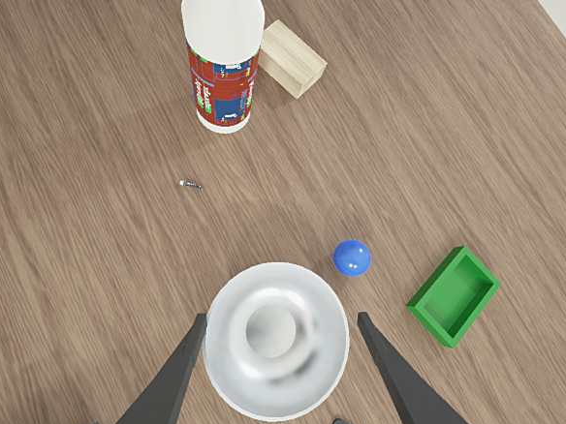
In this image, the depth of the block at (289, 59) is roughly 36.1 centimeters.
The block at (289, 59) and the spot at pixel (437, 39) are 24.8 centimeters apart.
Measured from the camera, the bowl at (275, 342) is 30.4 centimeters away.
